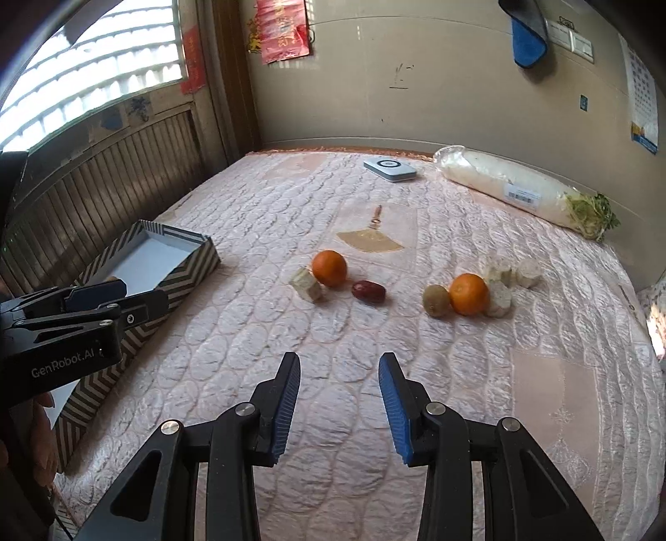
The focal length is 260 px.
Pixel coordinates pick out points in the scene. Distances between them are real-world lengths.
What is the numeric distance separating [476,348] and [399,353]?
63 mm

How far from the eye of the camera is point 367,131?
637 mm

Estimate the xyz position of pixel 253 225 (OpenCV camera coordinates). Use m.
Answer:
(-0.109, -0.094, 0.323)

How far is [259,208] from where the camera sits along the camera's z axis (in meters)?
0.357

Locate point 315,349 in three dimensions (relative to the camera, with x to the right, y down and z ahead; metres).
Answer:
(-0.014, 0.040, 0.189)

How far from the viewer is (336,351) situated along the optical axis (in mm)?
187

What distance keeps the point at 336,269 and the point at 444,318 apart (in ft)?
0.325

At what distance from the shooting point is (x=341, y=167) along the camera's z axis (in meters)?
0.446

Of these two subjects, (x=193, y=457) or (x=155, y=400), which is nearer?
(x=193, y=457)

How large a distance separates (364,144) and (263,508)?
814mm

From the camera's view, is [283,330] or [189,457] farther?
[283,330]

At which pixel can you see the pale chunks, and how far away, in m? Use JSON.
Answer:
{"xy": [307, 284], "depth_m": 0.207}

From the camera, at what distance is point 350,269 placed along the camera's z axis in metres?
0.247

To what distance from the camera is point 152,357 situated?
0.190 metres

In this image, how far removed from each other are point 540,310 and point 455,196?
0.733 feet

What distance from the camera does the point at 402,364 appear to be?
17.4 centimetres

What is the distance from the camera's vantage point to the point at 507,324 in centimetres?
18.4

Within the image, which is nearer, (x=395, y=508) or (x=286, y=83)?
(x=395, y=508)
